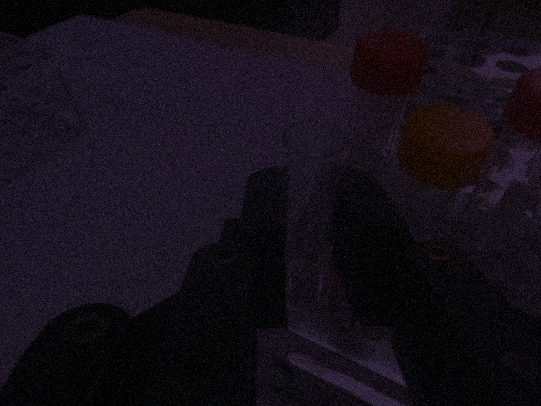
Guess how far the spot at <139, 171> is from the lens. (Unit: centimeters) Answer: In camera coordinates, the spot at <139, 171> has a depth of 27.5 cm.
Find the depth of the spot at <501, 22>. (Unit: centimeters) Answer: The camera is separated from the spot at <501, 22> by 117.1 cm.
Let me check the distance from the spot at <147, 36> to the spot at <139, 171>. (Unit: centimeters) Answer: Straight-line distance, the spot at <147, 36> to the spot at <139, 171>: 25.1 cm.
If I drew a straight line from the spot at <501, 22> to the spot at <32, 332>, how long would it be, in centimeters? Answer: The direct distance between the spot at <501, 22> and the spot at <32, 332> works out to 147.1 cm.
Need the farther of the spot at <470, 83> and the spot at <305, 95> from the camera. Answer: Comparing the spot at <305, 95> and the spot at <470, 83>, the more distant object is the spot at <305, 95>.
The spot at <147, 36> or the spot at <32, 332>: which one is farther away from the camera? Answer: Comparing the spot at <147, 36> with the spot at <32, 332>, the object at greater depth is the spot at <147, 36>.
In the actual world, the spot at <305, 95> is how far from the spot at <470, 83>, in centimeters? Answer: The estimated distance from the spot at <470, 83> to the spot at <305, 95> is 16.3 cm.
